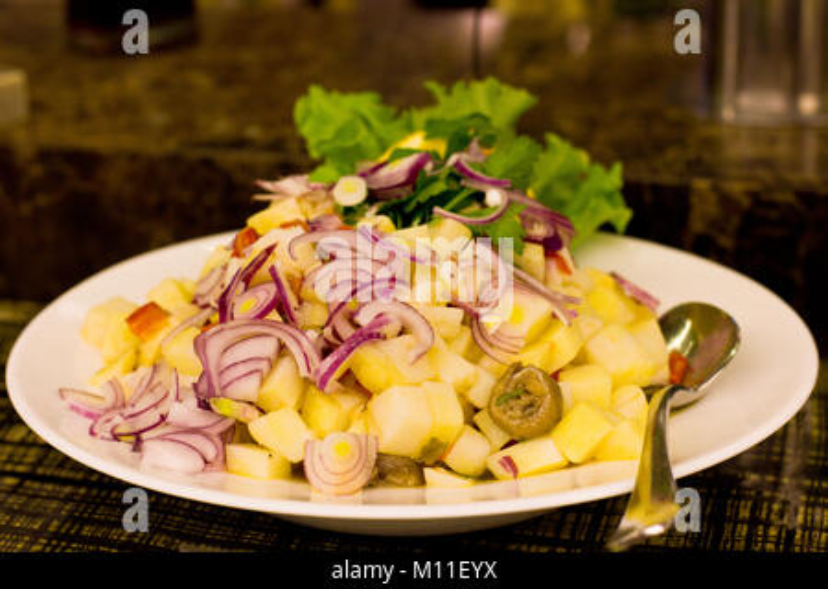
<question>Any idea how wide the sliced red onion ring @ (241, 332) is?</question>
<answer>1.4 in</answer>
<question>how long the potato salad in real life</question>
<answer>10.7 in</answer>
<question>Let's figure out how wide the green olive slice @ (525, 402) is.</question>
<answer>1.3 in</answer>
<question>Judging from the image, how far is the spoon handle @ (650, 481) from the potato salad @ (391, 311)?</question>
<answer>5.7 in</answer>
